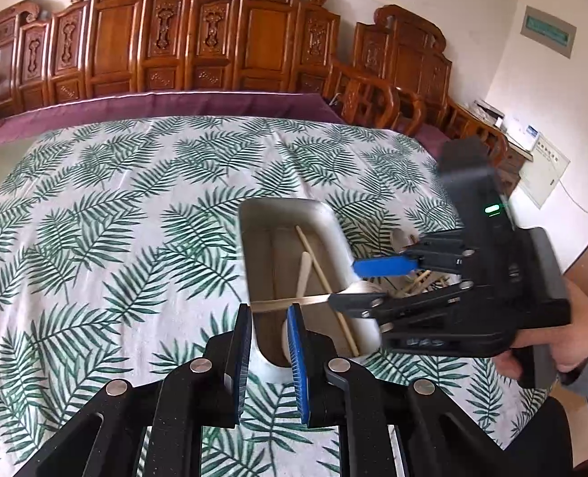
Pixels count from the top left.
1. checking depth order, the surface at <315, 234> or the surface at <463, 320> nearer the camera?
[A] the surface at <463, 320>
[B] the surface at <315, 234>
[A]
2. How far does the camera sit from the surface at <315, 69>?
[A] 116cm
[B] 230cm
[A]
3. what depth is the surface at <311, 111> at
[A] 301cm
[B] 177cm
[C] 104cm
[C]
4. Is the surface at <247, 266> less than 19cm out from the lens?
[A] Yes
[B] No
[B]
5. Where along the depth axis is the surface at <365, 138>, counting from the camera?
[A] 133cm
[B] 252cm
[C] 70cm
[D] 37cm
[C]
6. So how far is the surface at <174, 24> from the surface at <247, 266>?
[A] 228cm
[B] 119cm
[B]
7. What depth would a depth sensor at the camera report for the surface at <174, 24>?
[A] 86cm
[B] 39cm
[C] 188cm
[A]
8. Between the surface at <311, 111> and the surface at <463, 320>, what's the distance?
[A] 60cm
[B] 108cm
[B]
